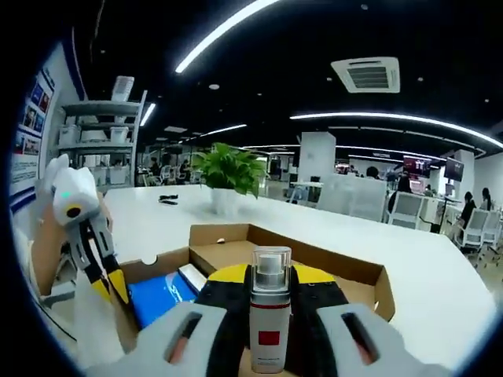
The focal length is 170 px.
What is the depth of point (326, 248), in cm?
49.2
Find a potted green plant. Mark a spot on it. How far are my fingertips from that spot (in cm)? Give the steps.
Where the fingertips would meet: pixel (279, 259), depth ≈ 12.8 cm
Potted green plant: pixel (224, 169), depth ≈ 71.6 cm
Ahead = object depth - fingertip depth = 71.6 - 12.8 = 58.8 cm
Right of the fingertips ≈ -19.4 cm
Down from the fingertips ≈ -15.5 cm
Distance = sqrt(ahead^2 + right^2 + down^2) = sqrt(58.8^2 + (-19.4)^2 + (-15.5)^2) = 63.8 cm
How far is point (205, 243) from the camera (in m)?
0.282
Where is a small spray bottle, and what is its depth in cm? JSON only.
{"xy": [269, 330], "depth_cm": 8.9}
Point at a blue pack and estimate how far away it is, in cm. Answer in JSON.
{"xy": [161, 295], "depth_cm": 15.7}
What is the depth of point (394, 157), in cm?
412.0
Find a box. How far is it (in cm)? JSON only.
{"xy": [322, 253], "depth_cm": 27.2}
